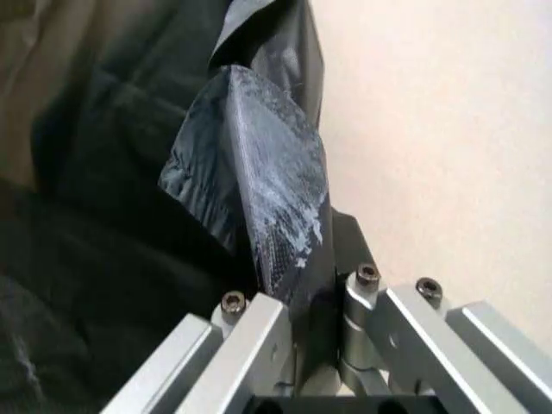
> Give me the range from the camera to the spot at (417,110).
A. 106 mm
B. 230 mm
B
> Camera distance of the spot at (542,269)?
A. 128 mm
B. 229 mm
B
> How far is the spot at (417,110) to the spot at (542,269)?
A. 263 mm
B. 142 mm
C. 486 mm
B
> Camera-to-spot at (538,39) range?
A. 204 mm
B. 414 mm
A
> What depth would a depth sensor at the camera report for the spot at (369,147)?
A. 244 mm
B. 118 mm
A
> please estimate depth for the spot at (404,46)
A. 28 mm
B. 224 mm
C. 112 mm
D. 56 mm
B
